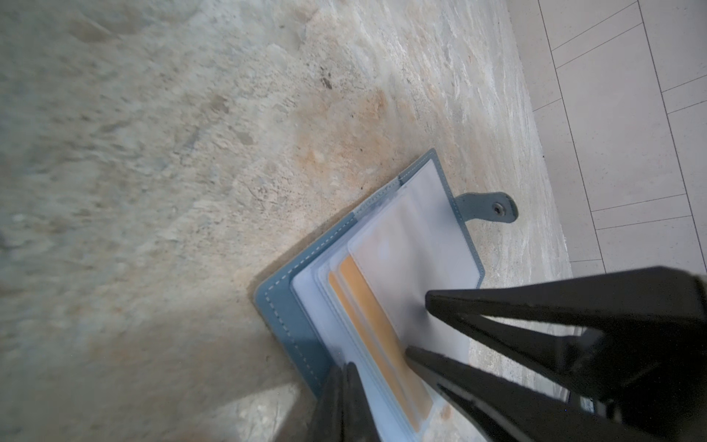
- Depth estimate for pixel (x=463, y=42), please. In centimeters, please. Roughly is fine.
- 29 centimeters
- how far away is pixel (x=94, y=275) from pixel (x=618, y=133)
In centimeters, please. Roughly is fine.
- 77 centimeters
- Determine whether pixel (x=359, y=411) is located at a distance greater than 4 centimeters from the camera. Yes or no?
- yes
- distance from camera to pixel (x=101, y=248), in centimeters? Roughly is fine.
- 6 centimeters
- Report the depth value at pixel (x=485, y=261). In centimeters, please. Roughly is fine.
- 23 centimeters
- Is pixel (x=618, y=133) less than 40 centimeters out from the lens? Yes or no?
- no
